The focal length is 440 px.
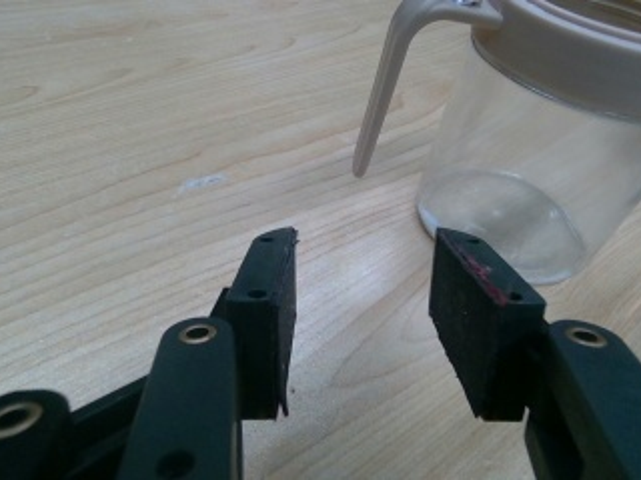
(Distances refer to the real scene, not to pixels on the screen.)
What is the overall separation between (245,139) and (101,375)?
5.20 inches

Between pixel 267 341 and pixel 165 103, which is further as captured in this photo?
pixel 165 103

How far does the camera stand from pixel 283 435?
124 millimetres

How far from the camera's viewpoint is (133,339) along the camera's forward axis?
0.139m

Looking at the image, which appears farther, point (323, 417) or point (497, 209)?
point (497, 209)

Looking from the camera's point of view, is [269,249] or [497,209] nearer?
[269,249]

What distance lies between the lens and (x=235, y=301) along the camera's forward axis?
7.2cm

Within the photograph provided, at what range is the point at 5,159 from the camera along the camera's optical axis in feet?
0.626

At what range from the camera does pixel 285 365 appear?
0.273ft

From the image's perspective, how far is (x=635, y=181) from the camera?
5.43 inches

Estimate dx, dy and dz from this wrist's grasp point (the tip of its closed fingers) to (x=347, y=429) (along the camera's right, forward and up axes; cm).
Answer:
(-0.2, 1.3, -4.8)

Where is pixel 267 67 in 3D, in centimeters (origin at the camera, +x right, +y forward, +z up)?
(-3.4, 27.8, 11.1)

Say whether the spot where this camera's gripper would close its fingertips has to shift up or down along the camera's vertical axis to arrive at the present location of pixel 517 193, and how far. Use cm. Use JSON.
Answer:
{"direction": "up", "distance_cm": 2.4}

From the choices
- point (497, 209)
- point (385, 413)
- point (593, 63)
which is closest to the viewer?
point (593, 63)

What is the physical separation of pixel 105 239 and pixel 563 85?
0.162m

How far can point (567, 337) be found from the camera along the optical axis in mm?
67

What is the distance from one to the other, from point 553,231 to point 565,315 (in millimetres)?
36

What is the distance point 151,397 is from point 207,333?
1.6 centimetres

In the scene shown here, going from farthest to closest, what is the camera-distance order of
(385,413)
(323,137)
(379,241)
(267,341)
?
(323,137) > (379,241) > (385,413) > (267,341)

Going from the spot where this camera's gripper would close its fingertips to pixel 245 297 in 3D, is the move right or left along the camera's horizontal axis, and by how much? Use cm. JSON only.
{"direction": "left", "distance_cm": 2.3}

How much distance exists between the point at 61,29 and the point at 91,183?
0.165 meters

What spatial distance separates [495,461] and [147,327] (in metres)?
0.115

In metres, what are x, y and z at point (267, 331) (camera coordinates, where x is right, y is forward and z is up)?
(-0.009, 0.073, -0.015)

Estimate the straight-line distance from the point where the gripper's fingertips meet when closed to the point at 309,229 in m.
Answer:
0.071

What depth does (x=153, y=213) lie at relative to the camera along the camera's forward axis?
0.585 feet

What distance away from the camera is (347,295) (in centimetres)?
16.1

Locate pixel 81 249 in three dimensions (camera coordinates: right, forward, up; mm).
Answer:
(-89, 161, -3)
